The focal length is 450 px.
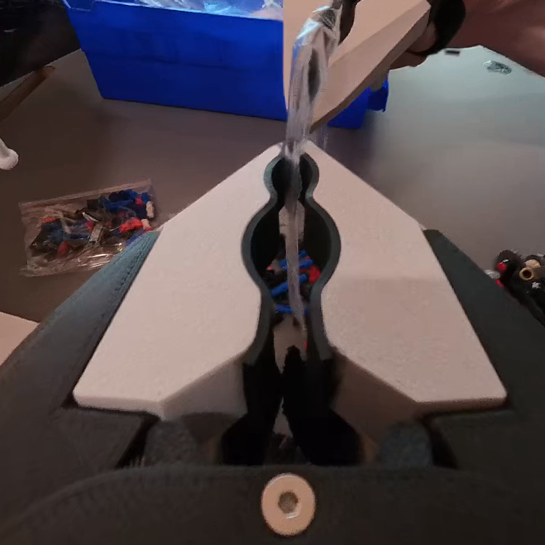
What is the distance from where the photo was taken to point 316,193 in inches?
4.16

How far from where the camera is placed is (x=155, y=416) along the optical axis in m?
0.068

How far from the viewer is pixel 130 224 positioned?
12.63 inches

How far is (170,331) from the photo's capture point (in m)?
0.077

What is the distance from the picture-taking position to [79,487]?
57 millimetres

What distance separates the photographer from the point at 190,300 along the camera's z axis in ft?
0.268

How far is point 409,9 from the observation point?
14.4cm

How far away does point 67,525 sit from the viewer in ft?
0.179

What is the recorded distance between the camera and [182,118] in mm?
419
